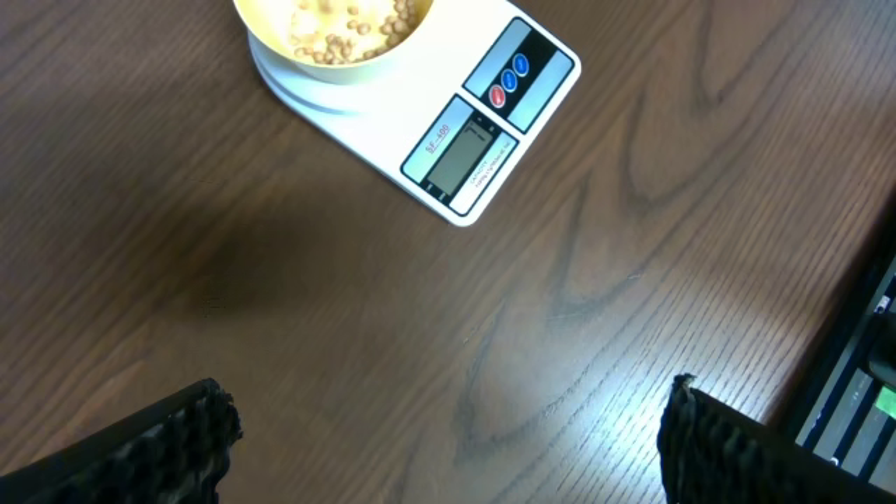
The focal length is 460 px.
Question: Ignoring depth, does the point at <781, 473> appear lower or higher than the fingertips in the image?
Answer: lower

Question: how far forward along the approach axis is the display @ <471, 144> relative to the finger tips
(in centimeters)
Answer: 24.2

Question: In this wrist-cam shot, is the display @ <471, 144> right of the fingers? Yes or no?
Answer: yes

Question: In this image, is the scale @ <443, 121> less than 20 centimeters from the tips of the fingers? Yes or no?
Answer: no

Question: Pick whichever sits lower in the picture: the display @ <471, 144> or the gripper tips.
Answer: the gripper tips

